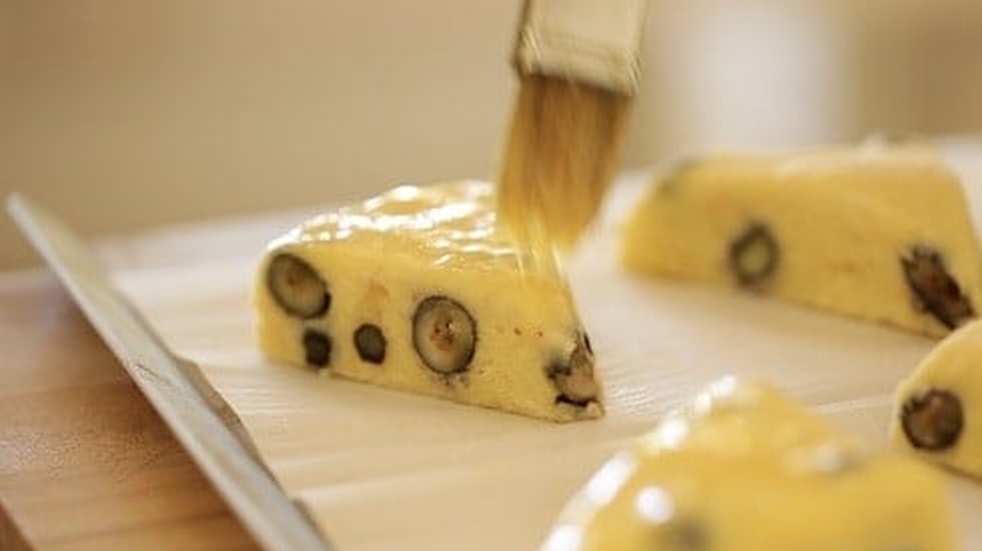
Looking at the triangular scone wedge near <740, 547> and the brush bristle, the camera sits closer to the triangular scone wedge.
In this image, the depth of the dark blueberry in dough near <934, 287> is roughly 28.7 inches.
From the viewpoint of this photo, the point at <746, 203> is 29.7 inches away.
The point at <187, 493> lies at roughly 25.0 inches from the camera.
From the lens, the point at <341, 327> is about 27.4 inches away.
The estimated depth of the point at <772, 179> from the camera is 29.7 inches.
